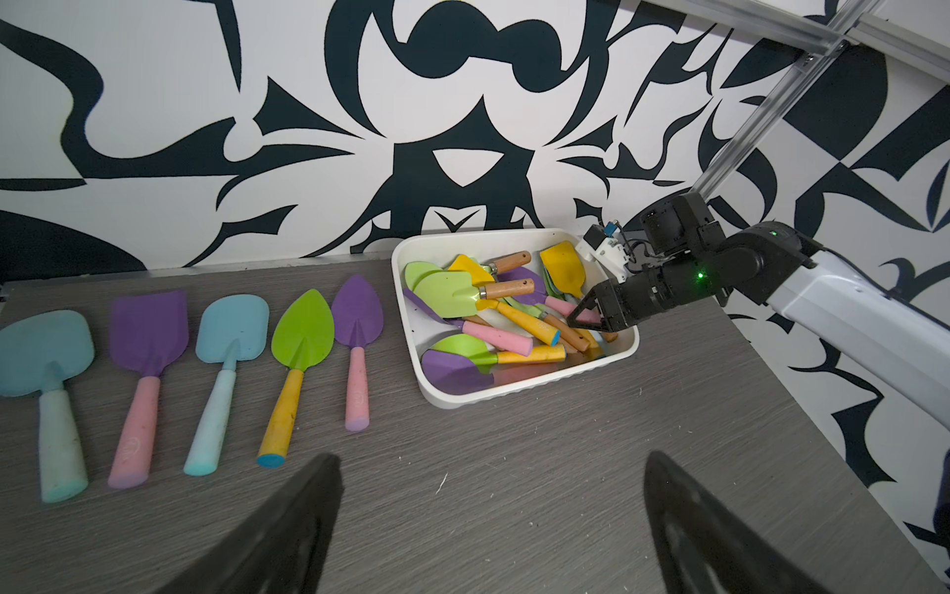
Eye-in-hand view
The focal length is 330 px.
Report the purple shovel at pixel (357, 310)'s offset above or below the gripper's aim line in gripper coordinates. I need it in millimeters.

Down 158 millimeters

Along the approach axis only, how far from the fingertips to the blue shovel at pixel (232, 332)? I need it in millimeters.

277 millimeters

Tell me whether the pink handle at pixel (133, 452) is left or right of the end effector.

Left

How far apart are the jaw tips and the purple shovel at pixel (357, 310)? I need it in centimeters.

43 centimeters

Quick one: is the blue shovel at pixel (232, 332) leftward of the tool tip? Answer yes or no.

Yes

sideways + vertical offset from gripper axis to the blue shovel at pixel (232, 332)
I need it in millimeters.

Left 310 millimeters and down 144 millimeters

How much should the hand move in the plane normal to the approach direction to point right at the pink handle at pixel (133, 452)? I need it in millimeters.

Left 328 millimeters and down 182 millimeters

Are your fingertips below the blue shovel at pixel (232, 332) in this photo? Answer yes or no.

Yes

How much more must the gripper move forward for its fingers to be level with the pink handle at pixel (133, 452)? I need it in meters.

0.15 meters

